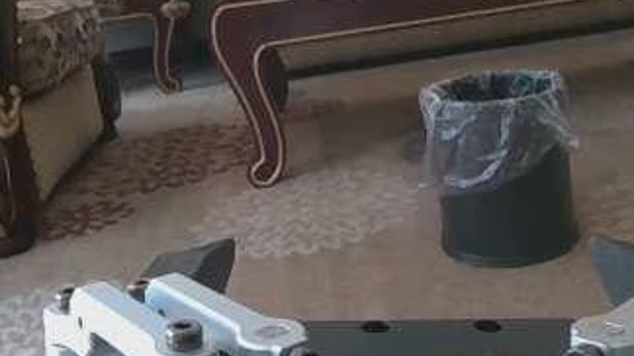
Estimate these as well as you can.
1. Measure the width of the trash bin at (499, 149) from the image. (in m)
around 0.216 m
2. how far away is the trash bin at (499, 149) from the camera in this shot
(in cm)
around 113.2 cm
